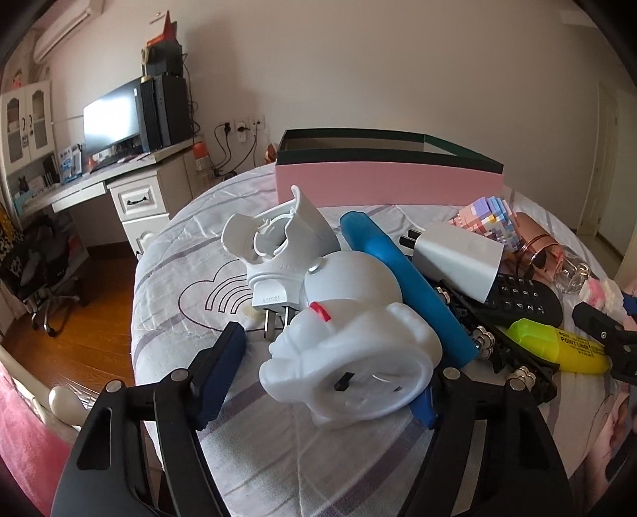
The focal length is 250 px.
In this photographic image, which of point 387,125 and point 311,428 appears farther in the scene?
point 387,125

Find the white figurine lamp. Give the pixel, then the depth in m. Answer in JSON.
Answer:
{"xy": [350, 358], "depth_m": 0.062}

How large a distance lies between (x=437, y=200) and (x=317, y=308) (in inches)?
9.18

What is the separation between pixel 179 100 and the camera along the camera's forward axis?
2.895 feet

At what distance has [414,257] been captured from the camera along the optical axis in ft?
0.415

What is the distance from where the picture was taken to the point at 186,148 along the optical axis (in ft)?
3.263

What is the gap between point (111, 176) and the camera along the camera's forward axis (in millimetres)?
725

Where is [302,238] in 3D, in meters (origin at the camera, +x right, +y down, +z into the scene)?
(-0.004, -0.010, 0.104)

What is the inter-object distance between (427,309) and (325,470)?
0.075 meters

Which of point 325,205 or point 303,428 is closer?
point 303,428

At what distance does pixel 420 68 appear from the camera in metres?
0.958

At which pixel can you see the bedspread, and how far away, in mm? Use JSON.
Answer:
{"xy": [171, 278], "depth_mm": 147}

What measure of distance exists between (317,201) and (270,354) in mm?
167

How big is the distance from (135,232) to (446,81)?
1.839 m

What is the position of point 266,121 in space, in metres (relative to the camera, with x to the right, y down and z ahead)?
(-0.241, -0.745, 1.141)

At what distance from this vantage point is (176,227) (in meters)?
0.211

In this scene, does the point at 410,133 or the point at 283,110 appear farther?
the point at 283,110

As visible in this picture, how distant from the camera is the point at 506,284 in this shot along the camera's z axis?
0.114 meters

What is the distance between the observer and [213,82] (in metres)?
0.974
